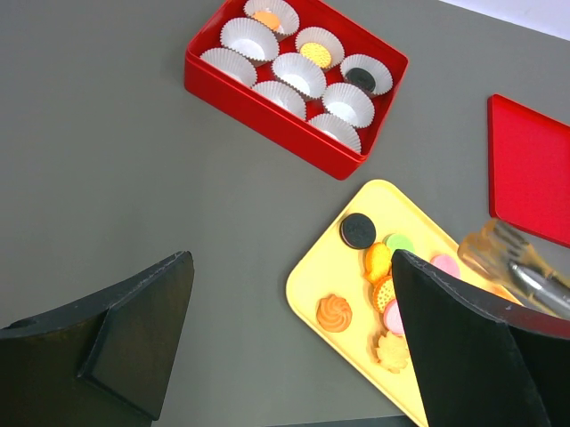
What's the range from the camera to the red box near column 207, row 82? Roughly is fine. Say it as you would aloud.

four hundred nine millimetres

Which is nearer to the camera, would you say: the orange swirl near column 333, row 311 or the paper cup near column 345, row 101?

the orange swirl

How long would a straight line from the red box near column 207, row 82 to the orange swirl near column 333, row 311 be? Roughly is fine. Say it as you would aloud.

three hundred three millimetres

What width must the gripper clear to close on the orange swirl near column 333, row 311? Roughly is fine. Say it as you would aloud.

thirty-nine millimetres

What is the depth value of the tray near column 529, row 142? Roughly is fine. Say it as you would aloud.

six hundred five millimetres

